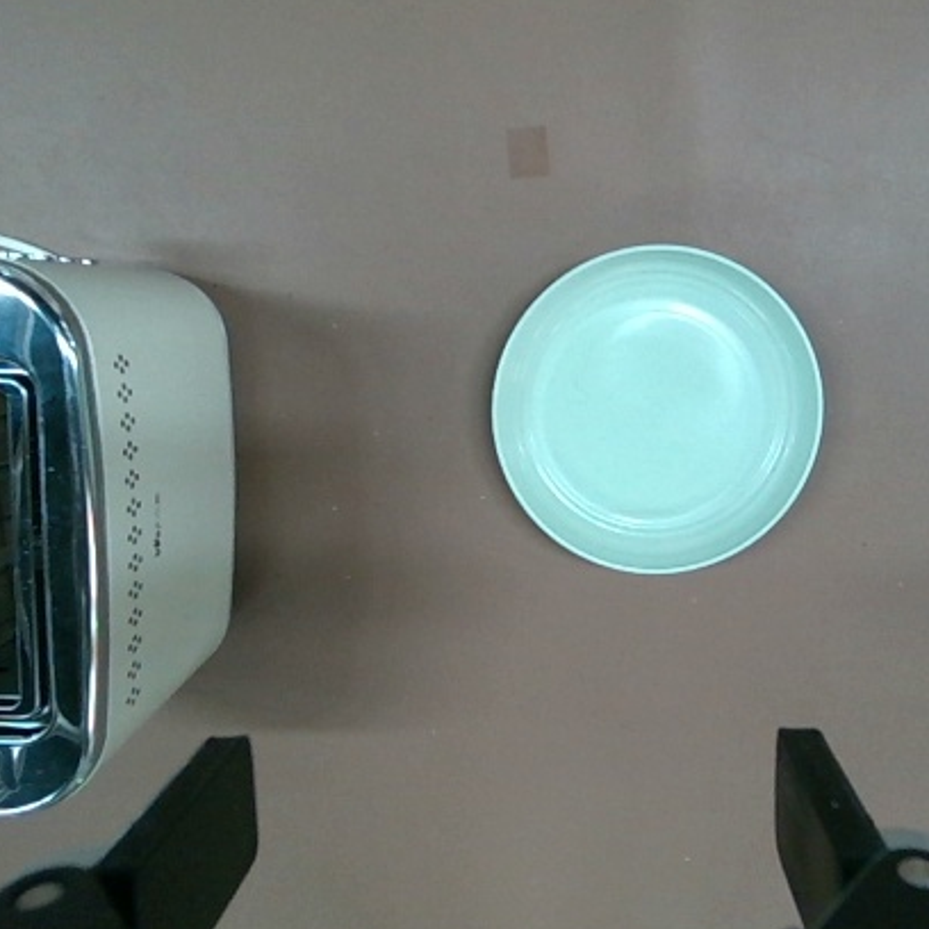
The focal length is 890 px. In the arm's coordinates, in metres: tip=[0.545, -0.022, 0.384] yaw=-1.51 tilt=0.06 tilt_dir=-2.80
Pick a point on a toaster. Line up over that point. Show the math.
Toaster: at (39, 442)
Where the gripper would land: (550, 432)
Gap right in the image: about -0.211 m
Gap up in the image: about 0.029 m
Image right, in the arm's axes = (cos(yaw), sin(yaw)) = (cos(-1.51), sin(-1.51)) = (0.061, -0.998)
Image up, in the arm's axes = (-sin(yaw), cos(yaw)) = (0.998, 0.061)
Move = gap right * image right + gap up * image up = -0.211 * (0.061, -0.998) + 0.029 * (0.998, 0.061) = (0.016, 0.212) m
Target = tip + move = (0.545, -0.022) + (0.016, 0.212) = (0.561, 0.190) m
Distance to move = sqrt(0.016^2 + 0.212^2) = 0.213 m
Lined up to begin with (within 0.02 m)? 0.213 >= 0.02, so no
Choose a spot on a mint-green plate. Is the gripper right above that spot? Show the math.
Mint-green plate: at (656, 385)
Where the gripper would land: (550, 432)
Gap right in the image: about 0.067 m
Gap up in the image: about 0.027 m
Image right, in the arm's axes = (cos(yaw), sin(yaw)) = (cos(-1.51), sin(-1.51)) = (0.061, -0.998)
Image up, in the arm's axes = (-sin(yaw), cos(yaw)) = (0.998, 0.061)
Move = gap right * image right + gap up * image up = 0.067 * (0.061, -0.998) + 0.027 * (0.998, 0.061) = (0.031, -0.065) m
Target = tip + move = (0.545, -0.022) + (0.031, -0.065) = (0.576, -0.087) m
Distance to move = sqrt(0.031^2 + (-0.065)^2) = 0.072 m
Lined up (within 0.02 m)? 0.072 >= 0.02, so no
